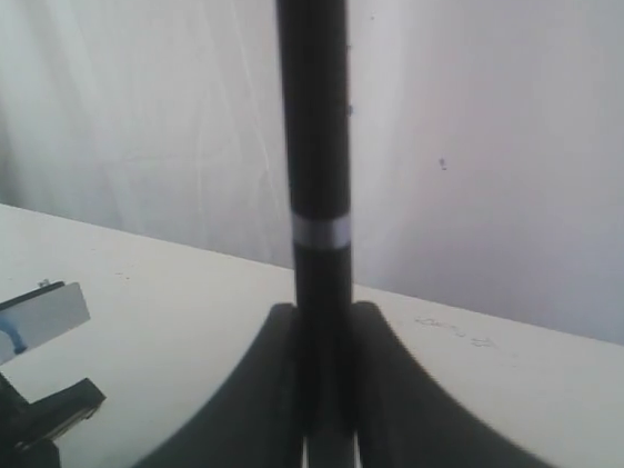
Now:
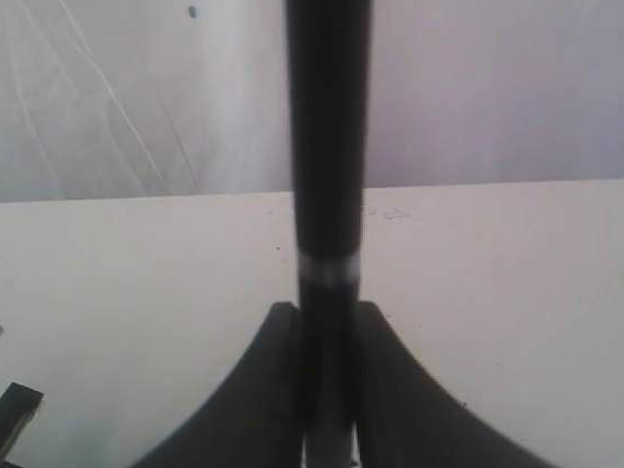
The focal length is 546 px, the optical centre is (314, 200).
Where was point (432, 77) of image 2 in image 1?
[566, 213]
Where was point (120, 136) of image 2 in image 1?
[264, 206]
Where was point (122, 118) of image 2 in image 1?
[269, 190]
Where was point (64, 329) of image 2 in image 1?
[151, 353]
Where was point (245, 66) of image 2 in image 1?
[383, 165]
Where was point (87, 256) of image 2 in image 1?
[195, 297]
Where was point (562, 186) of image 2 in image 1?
out of view
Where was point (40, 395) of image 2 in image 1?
[103, 397]
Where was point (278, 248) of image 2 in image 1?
hidden
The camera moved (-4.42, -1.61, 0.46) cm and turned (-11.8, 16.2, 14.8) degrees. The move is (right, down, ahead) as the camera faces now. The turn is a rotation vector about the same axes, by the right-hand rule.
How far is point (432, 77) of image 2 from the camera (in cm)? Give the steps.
In image 1: (566, 213)
Lens distortion: small
Without the rotation = (566, 213) rotated by (11.8, -16.2, -14.8) degrees = (383, 61)
Shift in x = 383 - 432 = -49 px
Pixels from centre = 383 - 314 = 69 px
Depth = (focal length * move right - pixels from centre * move ahead) / shift = (546 * (-4.42) - 69 * 0.46) / (-49) = (-2413.32 - 31.74) / (-49) = -2445.06 / (-49) = 49.9 cm
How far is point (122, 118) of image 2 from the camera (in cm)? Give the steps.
In image 1: (269, 190)
Lens distortion: small
Without the rotation = (269, 190) rotated by (11.8, -16.2, -14.8) degrees = (87, 106)
Shift in x = 87 - 122 = -35 px
Pixels from centre = 87 - 314 = -227 px
Depth = (focal length * move right - pixels from centre * move ahead) / shift = (546 * (-4.42) - (-227) * 0.46) / (-35) = (-2413.32 - (-104.42)) / (-35) = -2308.9 / (-35) = 66.0 cm
